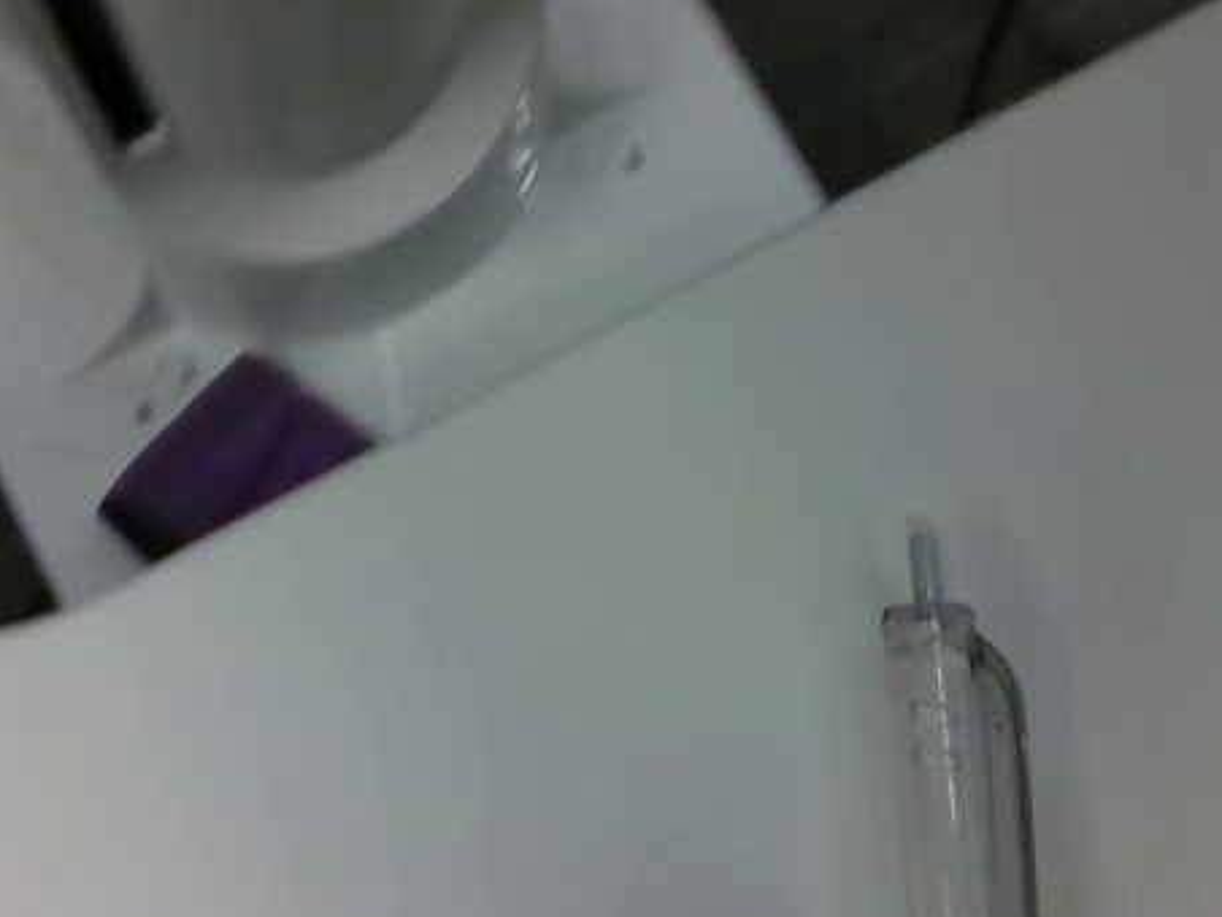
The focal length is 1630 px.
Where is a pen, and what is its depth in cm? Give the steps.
Location: (966, 856)
Endpoints: (904, 849), (1031, 839)
Size in pixels = sqrt((1031 - 904)**2 + (849 - 839)**2) = 127 px
True size ~ 1.6 cm
Distance = focal length * true size / size in pixels = 1630 * 1.6 / 127 = 20.5 cm
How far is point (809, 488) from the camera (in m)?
0.22
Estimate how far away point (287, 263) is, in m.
0.68
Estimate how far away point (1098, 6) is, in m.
1.11
